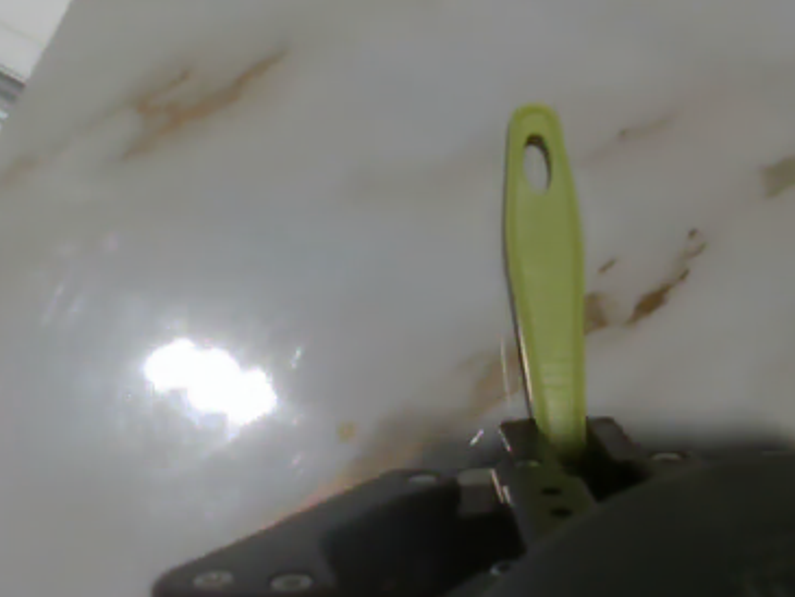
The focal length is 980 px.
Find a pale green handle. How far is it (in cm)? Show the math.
Position in the image: (541, 223)
Edges: (511, 285), (583, 281)
Size in pixels = √((583 − 511)² + (285 − 281)²) = 72 px
Physical size ≈ 1.5 cm
Distance = focal length × physical size ÷ size in pixels = 980 × 1.5 ÷ 72 = 20.4 cm
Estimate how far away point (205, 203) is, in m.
0.226
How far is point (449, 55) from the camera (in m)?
0.239
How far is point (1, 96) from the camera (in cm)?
22.8
